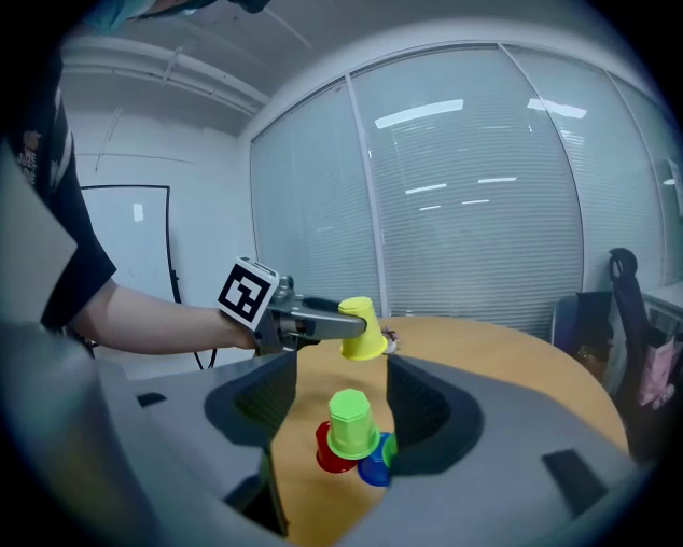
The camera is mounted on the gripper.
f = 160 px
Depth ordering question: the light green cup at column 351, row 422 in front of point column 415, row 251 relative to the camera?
Yes.
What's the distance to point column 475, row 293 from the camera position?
~0.632 m.
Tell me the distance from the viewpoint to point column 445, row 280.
~0.699 m.
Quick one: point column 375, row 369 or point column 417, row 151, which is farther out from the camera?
Point column 417, row 151.
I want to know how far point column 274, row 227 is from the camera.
~1.199 m.
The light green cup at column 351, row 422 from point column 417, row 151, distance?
~1.007 m.
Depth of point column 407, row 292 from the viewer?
~0.799 m.
